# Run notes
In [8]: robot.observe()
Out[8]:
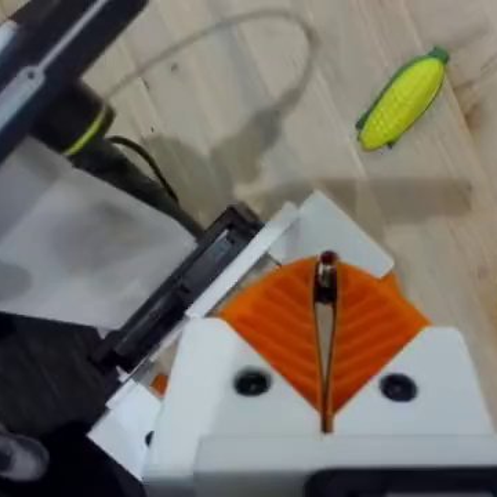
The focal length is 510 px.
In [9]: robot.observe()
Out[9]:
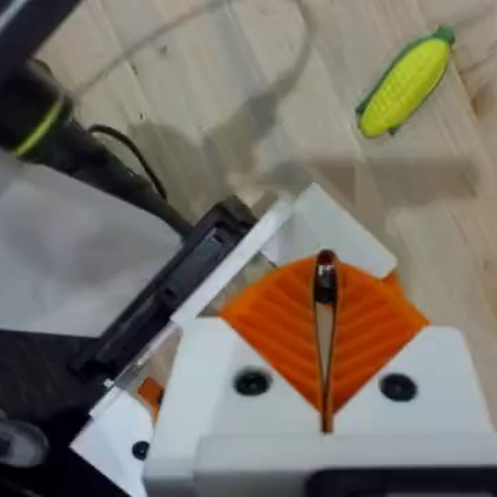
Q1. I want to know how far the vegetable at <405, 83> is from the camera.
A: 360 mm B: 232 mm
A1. A

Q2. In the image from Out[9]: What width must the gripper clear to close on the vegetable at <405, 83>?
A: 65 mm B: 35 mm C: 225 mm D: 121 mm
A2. B

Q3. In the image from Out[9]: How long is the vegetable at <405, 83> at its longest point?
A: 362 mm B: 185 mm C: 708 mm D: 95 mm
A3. D

